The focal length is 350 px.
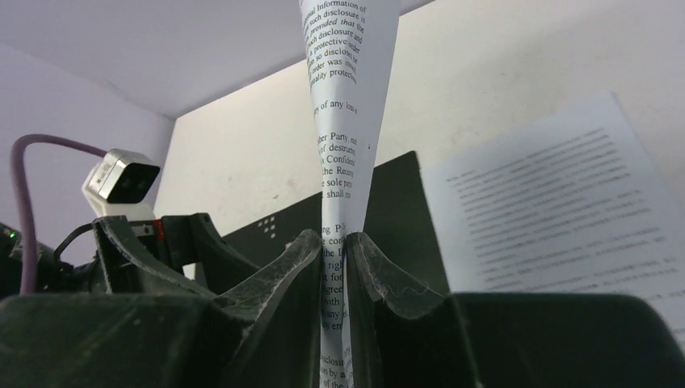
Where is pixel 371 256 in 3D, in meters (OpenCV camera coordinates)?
(0.010, 0.019, 0.108)

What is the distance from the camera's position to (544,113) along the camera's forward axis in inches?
15.01

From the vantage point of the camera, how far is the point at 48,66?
761 millimetres

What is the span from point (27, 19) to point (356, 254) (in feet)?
2.862

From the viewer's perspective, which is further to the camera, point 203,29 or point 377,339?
point 203,29

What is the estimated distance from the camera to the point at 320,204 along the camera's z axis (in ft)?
1.772

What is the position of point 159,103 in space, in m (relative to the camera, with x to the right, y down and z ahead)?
(-0.466, -0.234, 0.899)

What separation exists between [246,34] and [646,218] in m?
0.638

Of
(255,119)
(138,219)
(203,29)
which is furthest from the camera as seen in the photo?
(255,119)

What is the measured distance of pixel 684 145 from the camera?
30.2 cm

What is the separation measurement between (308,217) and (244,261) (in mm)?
211

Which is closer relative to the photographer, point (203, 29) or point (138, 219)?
point (138, 219)

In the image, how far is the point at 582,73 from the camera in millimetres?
370

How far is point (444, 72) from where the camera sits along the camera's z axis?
47.8 centimetres

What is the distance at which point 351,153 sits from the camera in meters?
0.140

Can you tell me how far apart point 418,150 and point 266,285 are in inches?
16.01

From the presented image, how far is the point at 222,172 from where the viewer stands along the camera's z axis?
0.737 metres
